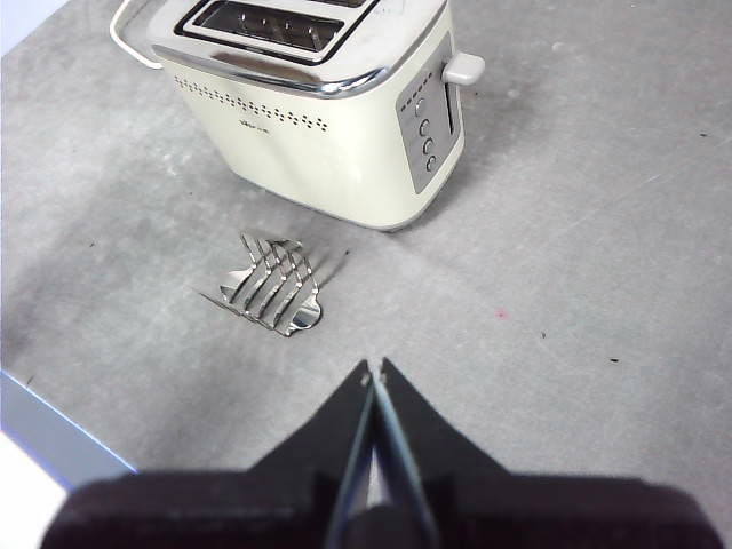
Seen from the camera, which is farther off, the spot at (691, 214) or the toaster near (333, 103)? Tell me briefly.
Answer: The spot at (691, 214) is farther.
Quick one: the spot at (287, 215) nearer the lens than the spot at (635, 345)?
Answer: No.
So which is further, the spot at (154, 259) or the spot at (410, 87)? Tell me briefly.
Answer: The spot at (154, 259) is further.
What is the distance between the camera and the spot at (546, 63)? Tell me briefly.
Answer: I'd estimate 56.8 cm.
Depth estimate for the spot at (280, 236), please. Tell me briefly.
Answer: Looks like 52.2 cm.
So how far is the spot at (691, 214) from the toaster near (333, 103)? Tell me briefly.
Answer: Approximately 31.4 cm.
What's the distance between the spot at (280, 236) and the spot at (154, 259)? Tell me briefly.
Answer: Around 13.8 cm.
